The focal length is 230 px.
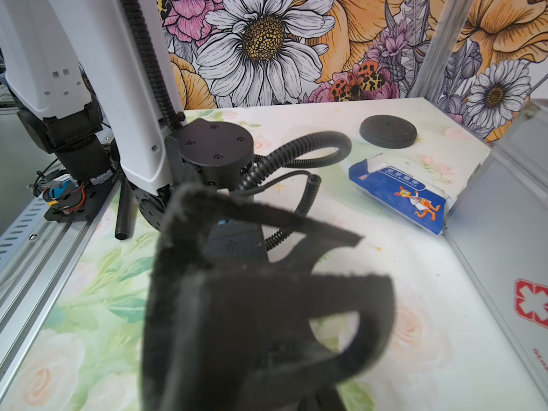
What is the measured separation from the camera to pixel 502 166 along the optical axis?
23.3 cm

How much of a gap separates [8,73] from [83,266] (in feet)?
0.732

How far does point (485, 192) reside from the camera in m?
0.251

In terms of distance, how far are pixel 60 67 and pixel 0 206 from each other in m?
0.262

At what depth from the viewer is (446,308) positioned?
0.249 m

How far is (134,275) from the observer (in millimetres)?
276

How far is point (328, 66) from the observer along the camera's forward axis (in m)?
0.612

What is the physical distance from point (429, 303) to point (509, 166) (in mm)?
150

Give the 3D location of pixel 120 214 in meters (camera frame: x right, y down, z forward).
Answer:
(-0.217, 0.013, 0.322)

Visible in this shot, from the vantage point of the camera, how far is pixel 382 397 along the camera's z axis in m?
0.196

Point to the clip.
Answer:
(262,310)

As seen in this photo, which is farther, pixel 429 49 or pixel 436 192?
pixel 429 49

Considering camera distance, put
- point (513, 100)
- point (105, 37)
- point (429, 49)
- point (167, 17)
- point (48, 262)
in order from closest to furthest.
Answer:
point (105, 37) → point (48, 262) → point (513, 100) → point (167, 17) → point (429, 49)

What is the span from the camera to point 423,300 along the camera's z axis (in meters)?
0.255

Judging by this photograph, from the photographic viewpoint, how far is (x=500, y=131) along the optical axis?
0.480 meters

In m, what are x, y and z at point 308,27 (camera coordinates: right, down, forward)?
(0.080, -0.386, 0.554)

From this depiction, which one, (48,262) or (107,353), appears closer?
(107,353)

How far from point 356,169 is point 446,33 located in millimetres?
483
